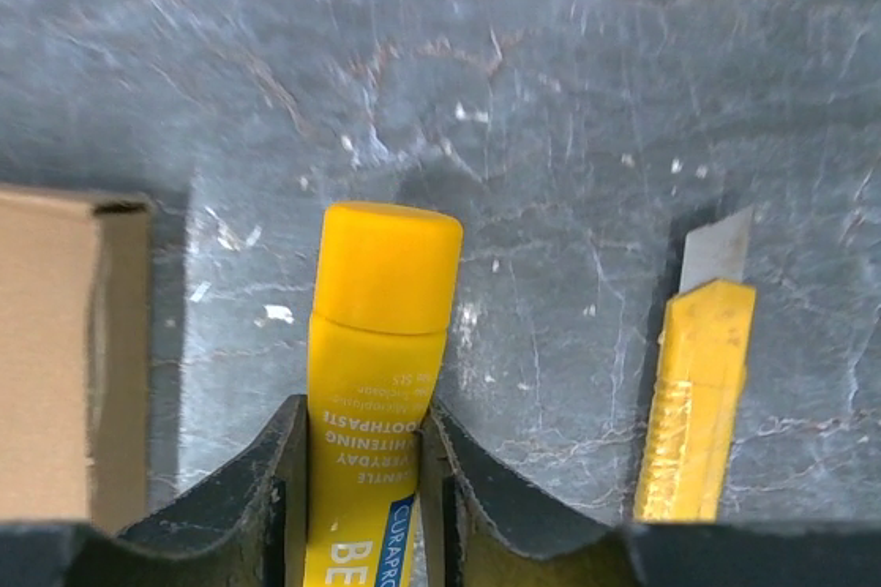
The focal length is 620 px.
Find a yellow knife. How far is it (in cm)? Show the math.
Location: (708, 321)
Edge pixels: (658, 358), (744, 372)
Apparent span = sqrt((744 - 658)^2 + (372 - 358)^2) = 87 px
Physical span ≈ 2.3 cm
Distance = focal length * physical span / apparent span = 620 * 2.3 / 87 = 16.4 cm
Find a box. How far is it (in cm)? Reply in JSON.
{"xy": [8, 292], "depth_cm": 17.8}
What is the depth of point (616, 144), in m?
0.166
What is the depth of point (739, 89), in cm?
16.2
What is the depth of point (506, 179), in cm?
16.9
